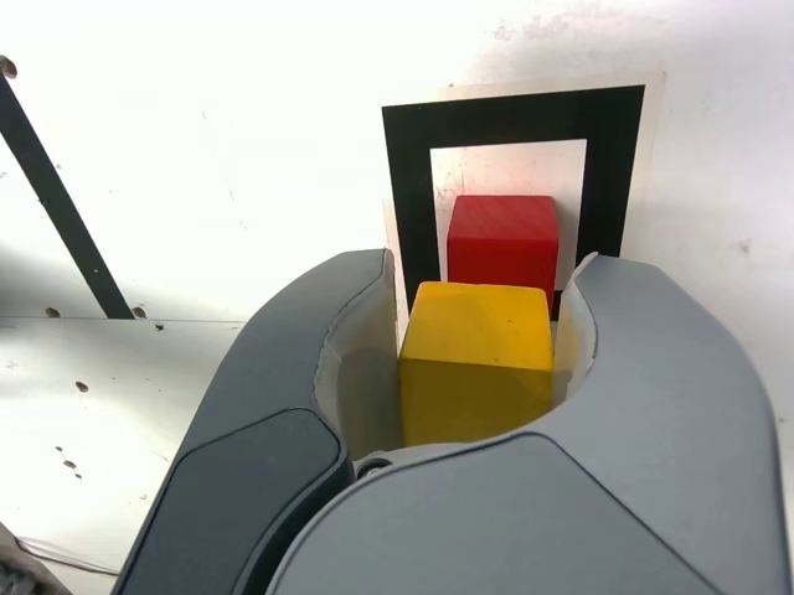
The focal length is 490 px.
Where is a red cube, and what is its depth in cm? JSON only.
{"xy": [503, 241], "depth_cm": 17.2}
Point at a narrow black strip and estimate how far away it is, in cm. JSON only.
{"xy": [26, 158], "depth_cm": 23.9}
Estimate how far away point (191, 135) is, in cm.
21.6
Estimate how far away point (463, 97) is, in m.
0.186
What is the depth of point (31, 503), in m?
0.471
